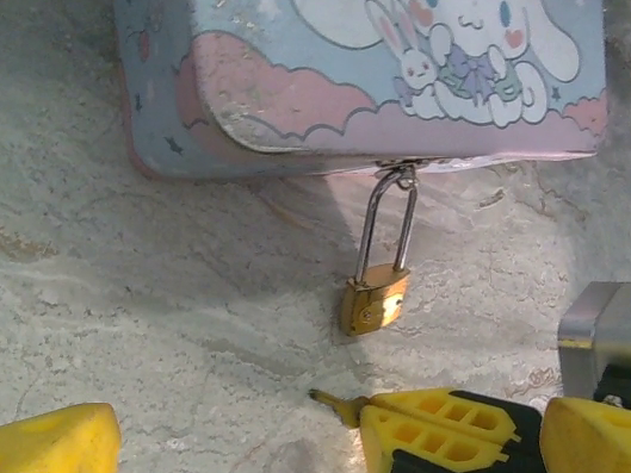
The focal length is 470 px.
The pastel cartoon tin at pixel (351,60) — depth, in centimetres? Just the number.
11.6
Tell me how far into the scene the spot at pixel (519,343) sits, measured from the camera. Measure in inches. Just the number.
11.0
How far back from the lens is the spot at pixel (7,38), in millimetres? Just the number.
139
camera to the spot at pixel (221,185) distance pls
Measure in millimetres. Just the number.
176
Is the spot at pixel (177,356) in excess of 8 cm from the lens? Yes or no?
Yes.
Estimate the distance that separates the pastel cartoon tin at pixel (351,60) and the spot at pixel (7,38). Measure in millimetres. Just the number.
103
